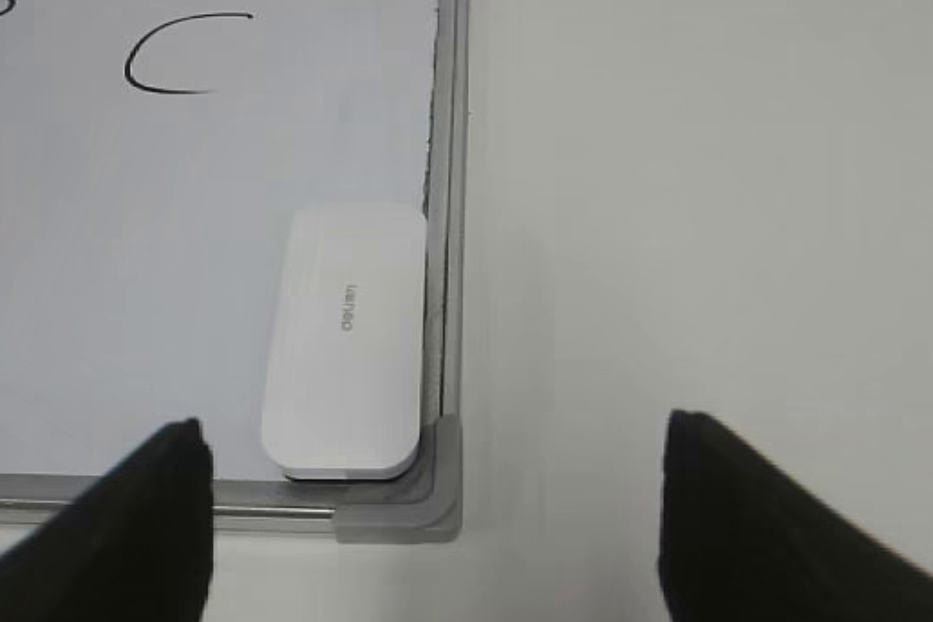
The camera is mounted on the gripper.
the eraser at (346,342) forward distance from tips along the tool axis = 21.4 cm.
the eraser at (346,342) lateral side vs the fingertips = Left.
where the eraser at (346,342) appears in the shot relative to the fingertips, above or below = Above.
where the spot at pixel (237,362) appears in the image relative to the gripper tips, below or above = Above.
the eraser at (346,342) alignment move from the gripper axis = Left 3.2 cm, down 9.1 cm.
